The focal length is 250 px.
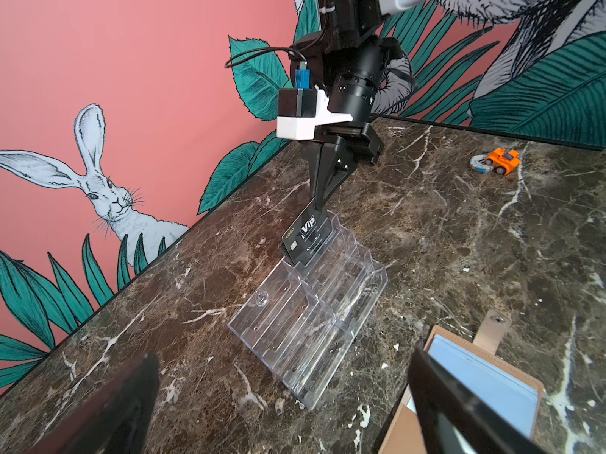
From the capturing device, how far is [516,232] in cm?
40.8

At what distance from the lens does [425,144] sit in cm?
57.8

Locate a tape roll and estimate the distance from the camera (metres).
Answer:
(479, 163), 0.501 metres

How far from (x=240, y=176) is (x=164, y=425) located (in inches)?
19.70

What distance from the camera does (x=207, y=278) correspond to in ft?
1.526

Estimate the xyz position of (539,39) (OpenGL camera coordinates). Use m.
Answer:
(0.418, 0.313, -0.484)

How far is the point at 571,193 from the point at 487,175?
0.355 feet

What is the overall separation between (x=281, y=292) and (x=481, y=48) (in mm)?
605

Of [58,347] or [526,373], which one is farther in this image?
[58,347]

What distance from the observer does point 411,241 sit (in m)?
0.433

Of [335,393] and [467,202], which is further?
[467,202]

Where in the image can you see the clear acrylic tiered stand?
(310, 314)

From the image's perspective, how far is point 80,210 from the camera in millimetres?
419

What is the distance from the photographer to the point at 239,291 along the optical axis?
1.427ft

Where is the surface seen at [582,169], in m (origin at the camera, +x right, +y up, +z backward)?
(0.451, 0.088, -0.454)

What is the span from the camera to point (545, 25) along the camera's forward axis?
1.535ft

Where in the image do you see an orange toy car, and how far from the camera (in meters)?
(503,160), 0.468 meters

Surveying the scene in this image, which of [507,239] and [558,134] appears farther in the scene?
[558,134]

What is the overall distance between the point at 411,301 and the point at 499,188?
0.258m

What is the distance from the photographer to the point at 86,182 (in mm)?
413
